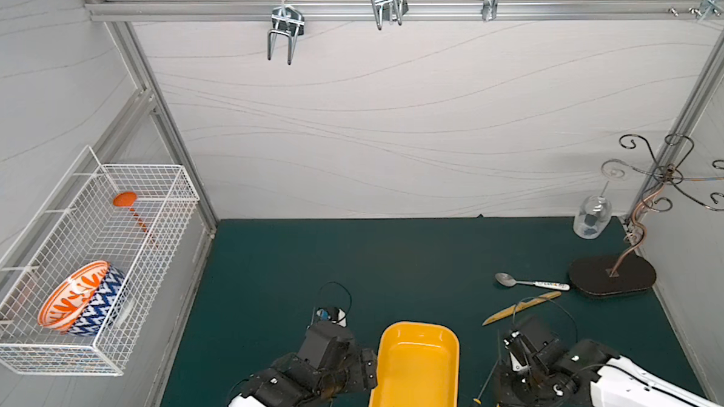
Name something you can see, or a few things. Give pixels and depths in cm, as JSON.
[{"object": "spoon with white cartoon handle", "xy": [500, 278], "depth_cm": 109.5}]
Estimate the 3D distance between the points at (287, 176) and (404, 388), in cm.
61.7
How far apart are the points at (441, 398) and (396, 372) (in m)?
0.111
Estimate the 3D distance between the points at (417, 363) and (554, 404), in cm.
32.6
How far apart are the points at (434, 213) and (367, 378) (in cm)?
62.5
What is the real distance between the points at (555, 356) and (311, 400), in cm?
35.4
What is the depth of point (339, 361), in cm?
63.9
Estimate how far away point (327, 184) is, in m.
1.194
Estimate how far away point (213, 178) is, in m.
1.157
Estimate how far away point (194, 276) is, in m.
1.178
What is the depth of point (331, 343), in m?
0.613
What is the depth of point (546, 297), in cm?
106.0
